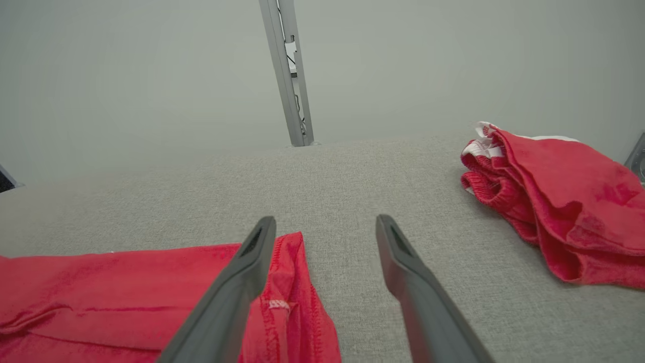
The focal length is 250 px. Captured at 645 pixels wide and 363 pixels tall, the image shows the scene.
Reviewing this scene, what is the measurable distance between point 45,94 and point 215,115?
1.609ft

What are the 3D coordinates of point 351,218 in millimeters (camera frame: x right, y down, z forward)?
(30, 19, 247)

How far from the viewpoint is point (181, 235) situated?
255mm

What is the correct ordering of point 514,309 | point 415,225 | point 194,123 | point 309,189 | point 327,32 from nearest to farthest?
1. point 514,309
2. point 415,225
3. point 309,189
4. point 327,32
5. point 194,123

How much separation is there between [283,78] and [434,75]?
0.389 meters

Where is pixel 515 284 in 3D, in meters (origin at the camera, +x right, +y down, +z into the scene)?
(0.141, 0.062, 0.175)

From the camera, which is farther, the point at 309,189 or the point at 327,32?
the point at 327,32

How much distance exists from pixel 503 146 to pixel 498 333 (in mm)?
172

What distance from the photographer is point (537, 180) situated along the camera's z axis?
188mm

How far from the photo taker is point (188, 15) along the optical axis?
562 millimetres

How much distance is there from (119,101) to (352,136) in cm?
66.4

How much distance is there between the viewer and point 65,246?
265mm

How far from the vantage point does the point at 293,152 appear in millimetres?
421

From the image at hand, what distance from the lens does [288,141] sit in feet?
2.433

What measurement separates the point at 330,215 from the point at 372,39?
20.94 inches

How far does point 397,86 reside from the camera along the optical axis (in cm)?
64.8

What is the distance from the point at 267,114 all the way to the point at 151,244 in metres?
0.531

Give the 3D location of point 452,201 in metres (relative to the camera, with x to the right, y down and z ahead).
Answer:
(0.134, 0.002, 0.254)

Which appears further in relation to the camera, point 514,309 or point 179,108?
point 179,108

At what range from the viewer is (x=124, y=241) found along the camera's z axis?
0.259m

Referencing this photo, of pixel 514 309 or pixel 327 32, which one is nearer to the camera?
pixel 514 309

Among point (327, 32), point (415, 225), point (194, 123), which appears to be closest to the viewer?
point (415, 225)

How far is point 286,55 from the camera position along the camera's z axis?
0.617m
